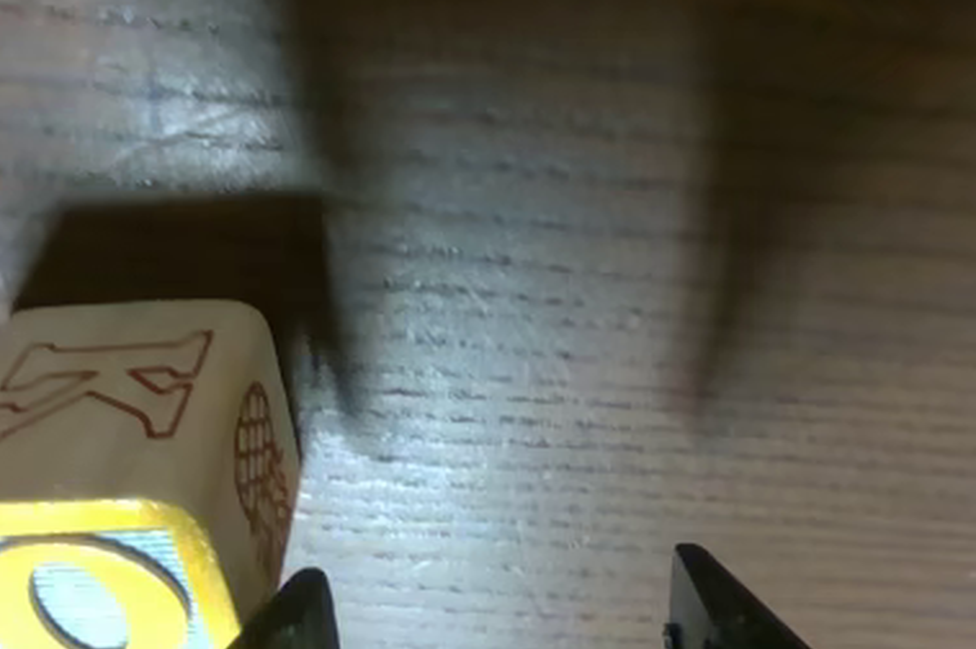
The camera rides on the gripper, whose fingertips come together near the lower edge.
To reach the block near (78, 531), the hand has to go left.
